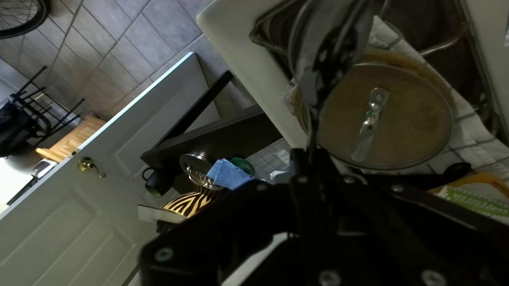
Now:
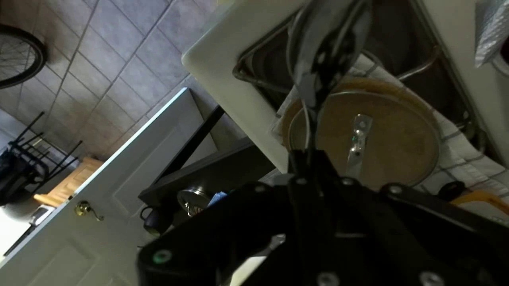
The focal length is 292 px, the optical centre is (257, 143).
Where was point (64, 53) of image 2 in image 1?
[68, 6]
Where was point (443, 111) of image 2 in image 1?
[461, 91]
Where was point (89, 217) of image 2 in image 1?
[91, 173]
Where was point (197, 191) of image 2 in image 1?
[199, 156]
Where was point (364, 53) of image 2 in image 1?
[387, 24]
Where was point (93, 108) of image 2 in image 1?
[96, 66]
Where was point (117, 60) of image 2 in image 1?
[122, 18]
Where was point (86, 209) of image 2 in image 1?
[89, 165]
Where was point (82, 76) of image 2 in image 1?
[86, 32]
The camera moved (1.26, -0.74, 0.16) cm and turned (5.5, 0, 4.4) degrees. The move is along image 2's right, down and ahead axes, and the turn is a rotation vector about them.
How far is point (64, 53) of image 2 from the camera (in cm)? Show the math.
In image 1: (68, 6)
Lens distortion: small
Corrected for the turn = (68, 6) rotated by (-5.5, 0, -4.4) degrees = (66, 53)
Disparity in x = 66 - 64 = 2 px, too small to triangulate
Depth by eye ≈ 185.1 cm
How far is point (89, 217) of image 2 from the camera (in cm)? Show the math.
In image 1: (91, 173)
Lens distortion: small
Corrected for the turn = (91, 173) rotated by (-5.5, 0, -4.4) degrees = (92, 215)
Disparity in x = 92 - 89 = 3 px, too small to triangulate
Depth by eye ≈ 119.8 cm
